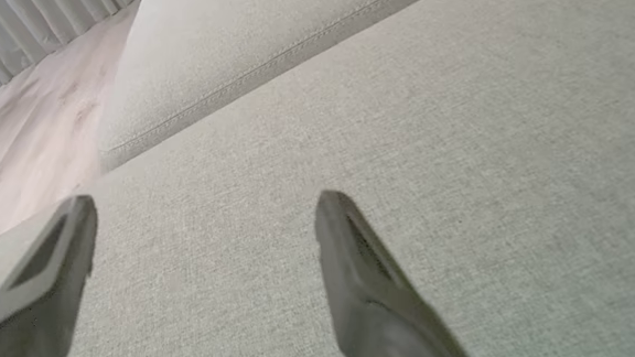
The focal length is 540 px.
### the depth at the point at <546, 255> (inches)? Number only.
8.6

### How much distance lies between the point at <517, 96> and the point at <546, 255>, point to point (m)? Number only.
0.101

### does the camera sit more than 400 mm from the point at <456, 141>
no

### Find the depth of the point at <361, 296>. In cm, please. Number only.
8.6

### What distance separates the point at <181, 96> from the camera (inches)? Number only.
24.9

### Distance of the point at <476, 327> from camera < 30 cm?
yes

